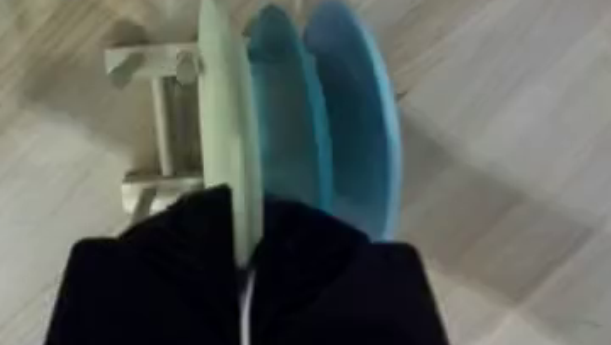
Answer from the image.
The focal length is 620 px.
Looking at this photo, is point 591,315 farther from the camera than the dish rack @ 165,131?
yes
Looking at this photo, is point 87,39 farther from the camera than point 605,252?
no
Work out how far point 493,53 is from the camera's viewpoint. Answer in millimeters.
about 331 millimeters
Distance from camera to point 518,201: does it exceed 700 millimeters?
no
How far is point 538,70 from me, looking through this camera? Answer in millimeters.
about 337 millimeters
